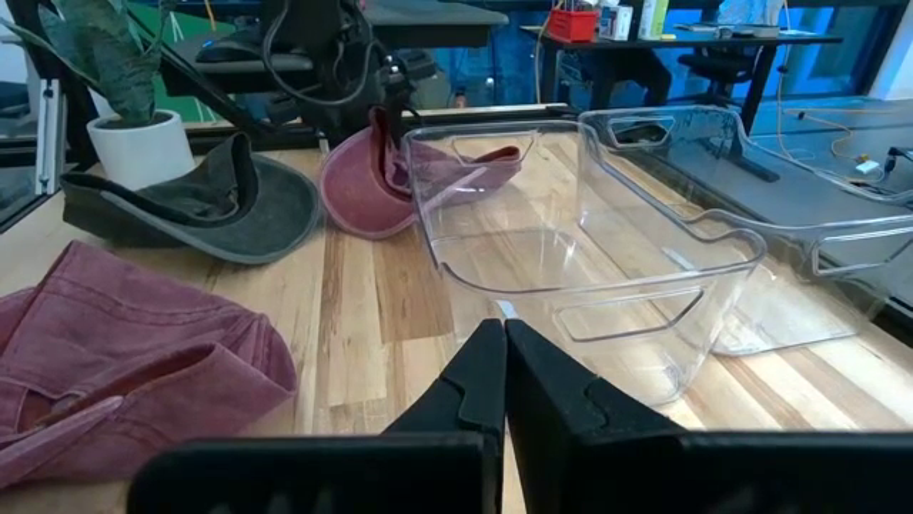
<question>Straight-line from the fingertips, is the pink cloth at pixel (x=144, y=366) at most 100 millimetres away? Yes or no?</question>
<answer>no</answer>
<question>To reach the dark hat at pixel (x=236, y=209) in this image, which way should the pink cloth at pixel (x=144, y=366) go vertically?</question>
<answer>up</answer>
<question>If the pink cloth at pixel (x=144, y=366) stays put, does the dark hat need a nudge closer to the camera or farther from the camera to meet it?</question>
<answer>closer</answer>
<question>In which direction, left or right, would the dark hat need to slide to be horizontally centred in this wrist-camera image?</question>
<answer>right</answer>
